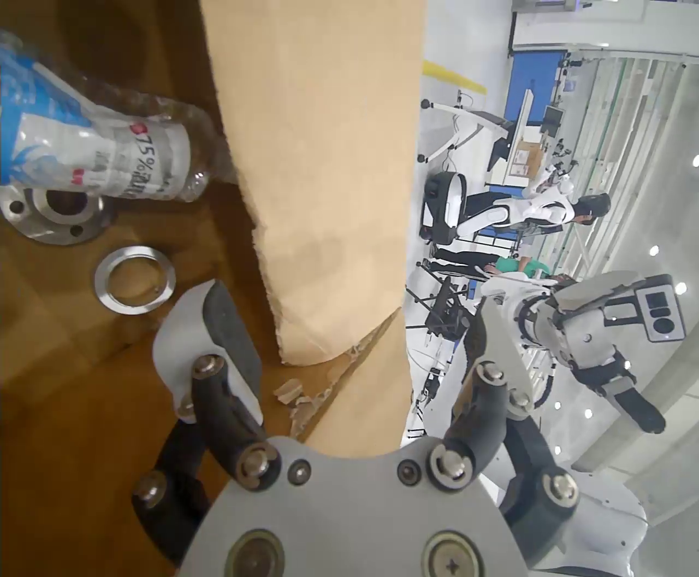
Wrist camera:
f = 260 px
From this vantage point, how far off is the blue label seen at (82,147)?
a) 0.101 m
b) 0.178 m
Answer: a)
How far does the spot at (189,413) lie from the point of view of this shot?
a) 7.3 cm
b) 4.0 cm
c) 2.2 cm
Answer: a)
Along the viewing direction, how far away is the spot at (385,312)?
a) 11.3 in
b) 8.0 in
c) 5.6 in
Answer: b)
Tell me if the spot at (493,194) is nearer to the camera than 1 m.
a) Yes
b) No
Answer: b)
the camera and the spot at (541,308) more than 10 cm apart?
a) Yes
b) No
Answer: a)
